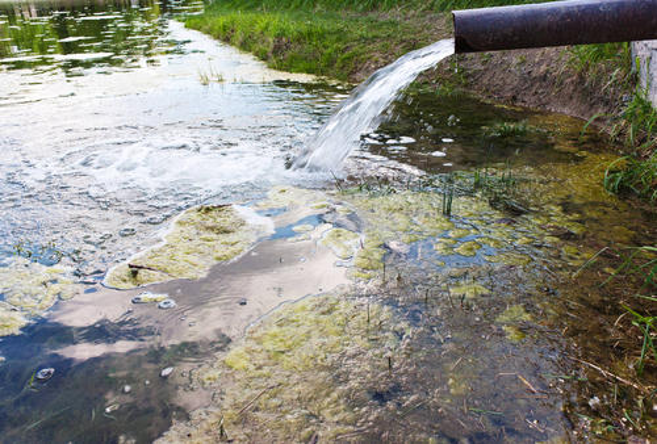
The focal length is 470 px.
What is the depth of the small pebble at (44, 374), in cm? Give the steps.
Edge pixels: (34, 377), (55, 370)
Real size ≈ 8.8 cm
Apparent size = √((55 - 34)² + (377 - 370)²) = 22 px
Distance = focal length × real size / apparent size = 470 × 8.8 / 22 = 188.0 cm
